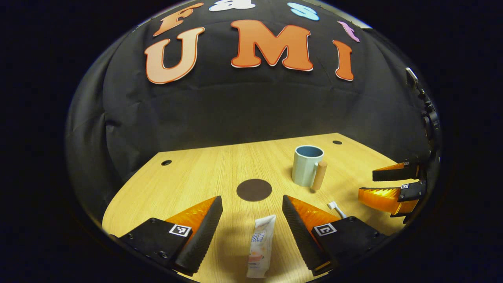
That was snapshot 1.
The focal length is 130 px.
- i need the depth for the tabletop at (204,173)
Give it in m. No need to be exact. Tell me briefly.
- I'd estimate 0.35 meters.
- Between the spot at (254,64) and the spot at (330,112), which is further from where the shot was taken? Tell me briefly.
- Farther: the spot at (330,112)
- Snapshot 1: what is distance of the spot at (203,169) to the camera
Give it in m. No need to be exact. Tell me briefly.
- The camera is 0.37 meters from the spot at (203,169).
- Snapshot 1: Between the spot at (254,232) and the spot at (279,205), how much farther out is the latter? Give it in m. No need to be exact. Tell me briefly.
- It's 0.06 meters deeper.
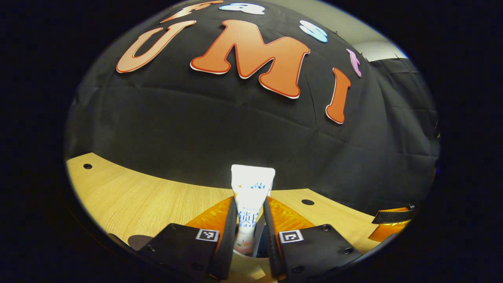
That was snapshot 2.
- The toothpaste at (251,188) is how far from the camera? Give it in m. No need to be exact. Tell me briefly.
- 0.12 meters, roughly.
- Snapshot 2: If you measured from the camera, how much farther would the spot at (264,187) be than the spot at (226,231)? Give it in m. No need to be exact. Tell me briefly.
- 0.05 meters more distance.
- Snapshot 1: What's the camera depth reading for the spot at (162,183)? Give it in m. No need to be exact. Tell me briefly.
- The spot at (162,183) sits about 0.29 meters away.
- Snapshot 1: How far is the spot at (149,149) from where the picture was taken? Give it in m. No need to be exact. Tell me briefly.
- About 0.50 meters.
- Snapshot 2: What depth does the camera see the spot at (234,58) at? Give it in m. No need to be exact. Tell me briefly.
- Depth: 0.30 meters.
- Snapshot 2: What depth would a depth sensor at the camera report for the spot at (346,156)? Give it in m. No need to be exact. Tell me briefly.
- 0.58 meters from the camera.
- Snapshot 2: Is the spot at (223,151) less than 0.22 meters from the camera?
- No
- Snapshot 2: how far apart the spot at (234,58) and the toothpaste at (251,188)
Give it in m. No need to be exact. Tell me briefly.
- About 0.40 meters.
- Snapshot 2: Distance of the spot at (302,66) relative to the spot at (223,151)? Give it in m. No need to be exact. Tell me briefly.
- About 0.46 meters.
